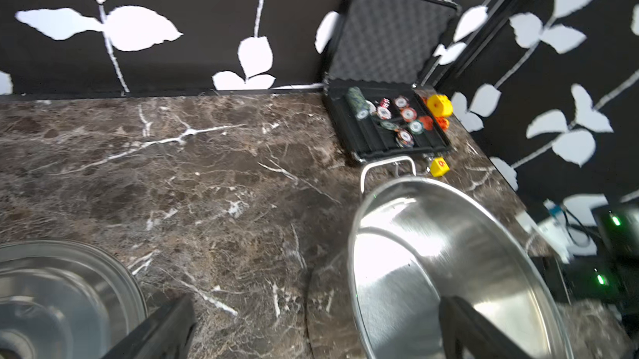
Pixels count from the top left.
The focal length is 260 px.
Measure the gap from the fingertips to the pot located at [430, 247].
Answer:
The fingertips are 15.5 inches from the pot located at [430, 247].
